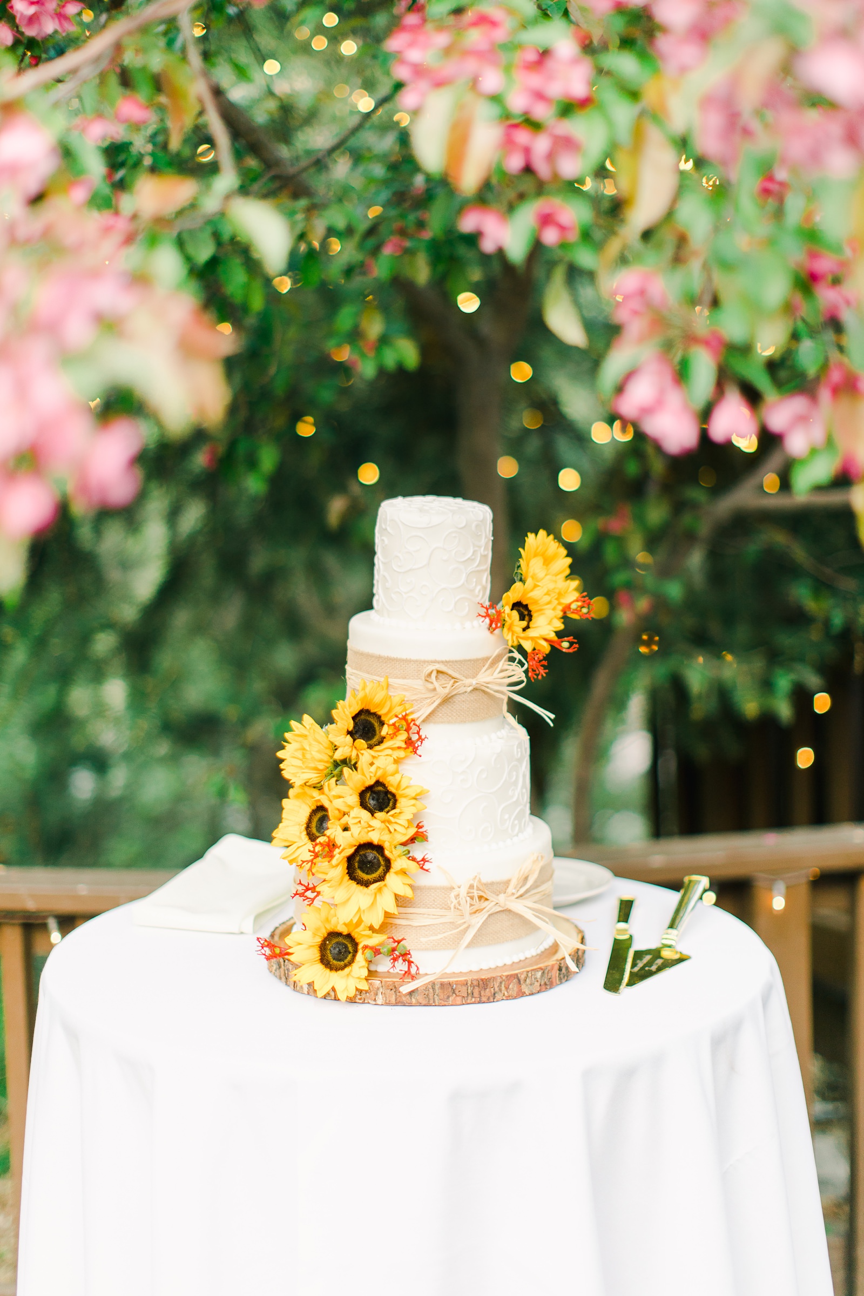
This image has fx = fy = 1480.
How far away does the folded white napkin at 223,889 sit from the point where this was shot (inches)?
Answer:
It's roughly 68.5 in from the lens.
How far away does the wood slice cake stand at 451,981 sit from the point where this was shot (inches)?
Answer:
It's roughly 57.0 in from the lens.
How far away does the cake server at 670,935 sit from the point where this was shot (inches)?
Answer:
It's roughly 61.4 in from the lens.
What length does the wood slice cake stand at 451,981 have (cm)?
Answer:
Maybe 29.9 cm.
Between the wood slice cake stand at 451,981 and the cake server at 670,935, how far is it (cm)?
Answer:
That's roughly 25.9 cm.
